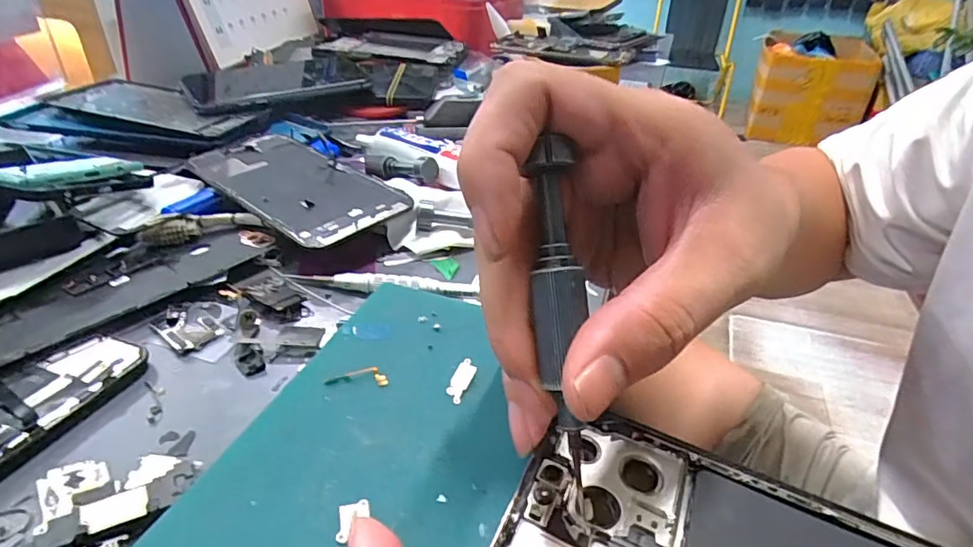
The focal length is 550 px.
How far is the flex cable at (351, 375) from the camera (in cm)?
21.1
